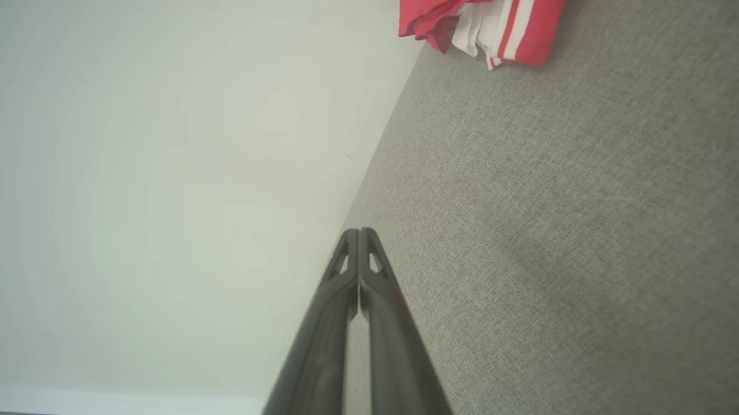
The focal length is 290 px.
How far does the camera sit from the spot at pixel (268, 368) (centimetres)?
92.6
Where along the depth axis is the spot at pixel (341, 45), counting from the camera (centimetres)?
48.4
Is the spot at pixel (183, 217) out past 80 cm from the camera?
No
How far away does the spot at pixel (198, 329) sit from the point where this was shot (centimetres)?
79.7
